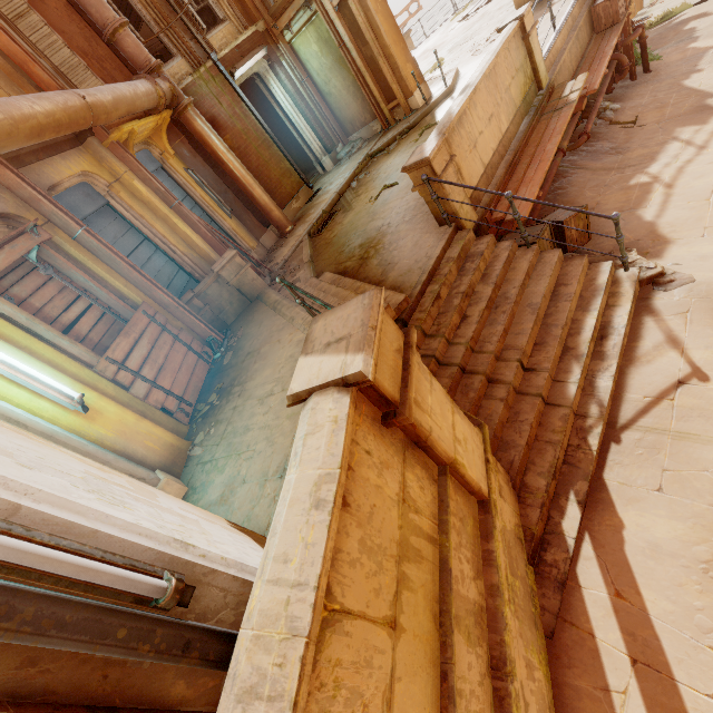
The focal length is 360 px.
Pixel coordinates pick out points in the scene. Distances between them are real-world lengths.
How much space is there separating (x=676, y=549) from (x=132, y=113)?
10565mm

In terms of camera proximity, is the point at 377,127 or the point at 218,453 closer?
the point at 218,453

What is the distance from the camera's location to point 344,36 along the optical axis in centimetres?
1041

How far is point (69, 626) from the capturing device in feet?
3.46

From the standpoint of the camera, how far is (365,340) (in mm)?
1960

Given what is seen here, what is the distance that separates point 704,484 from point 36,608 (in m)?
4.81

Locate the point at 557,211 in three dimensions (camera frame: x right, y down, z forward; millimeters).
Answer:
(3640, -2632, 6453)

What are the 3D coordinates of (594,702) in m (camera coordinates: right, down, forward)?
(1.90, 2.76, 2.85)

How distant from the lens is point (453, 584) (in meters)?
2.19

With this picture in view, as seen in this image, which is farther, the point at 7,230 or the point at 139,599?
the point at 7,230

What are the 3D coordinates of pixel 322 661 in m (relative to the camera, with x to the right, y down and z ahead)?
(-0.12, 1.09, 1.28)

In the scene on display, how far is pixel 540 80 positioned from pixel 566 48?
190 cm

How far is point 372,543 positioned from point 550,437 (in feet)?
10.8

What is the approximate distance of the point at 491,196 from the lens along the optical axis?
6484 mm

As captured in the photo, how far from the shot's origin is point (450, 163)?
5.53m

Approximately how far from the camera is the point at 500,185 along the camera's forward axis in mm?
6738

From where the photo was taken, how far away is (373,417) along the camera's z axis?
2059mm

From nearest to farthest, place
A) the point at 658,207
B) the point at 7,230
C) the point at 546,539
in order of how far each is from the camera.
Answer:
the point at 546,539 → the point at 7,230 → the point at 658,207

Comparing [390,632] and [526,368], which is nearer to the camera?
[390,632]

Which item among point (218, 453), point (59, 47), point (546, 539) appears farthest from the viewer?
point (59, 47)

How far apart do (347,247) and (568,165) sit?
5505 mm

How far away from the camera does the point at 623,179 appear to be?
730 centimetres

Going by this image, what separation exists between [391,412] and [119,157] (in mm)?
8155
